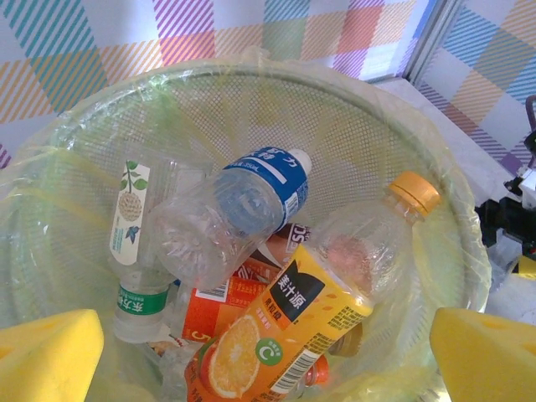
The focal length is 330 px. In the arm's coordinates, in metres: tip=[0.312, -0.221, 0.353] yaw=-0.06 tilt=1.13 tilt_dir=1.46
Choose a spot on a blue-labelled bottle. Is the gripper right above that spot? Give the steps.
Blue-labelled bottle: at (209, 228)
Spot straight below the gripper: (241, 397)
Error right in the image ≈ -0.026 m
Error up in the image ≈ 0.086 m
Image right, in the arm's axes = (cos(yaw), sin(yaw)) = (cos(-0.06), sin(-0.06)) = (0.998, -0.060)
Image up, in the arm's axes = (-sin(yaw), cos(yaw)) = (0.060, 0.998)
Move = error right · image right + error up · image up = -0.026 · (0.998, -0.060) + 0.086 · (0.060, 0.998) = (-0.021, 0.087) m
Goal = tip + move = (0.312, -0.221) + (-0.021, 0.087) = (0.291, -0.134) m
Distance to move = √((-0.021)² + 0.087²) = 0.089 m
Lined up (within 0.02 m)? 0.089 ≥ 0.02, so no
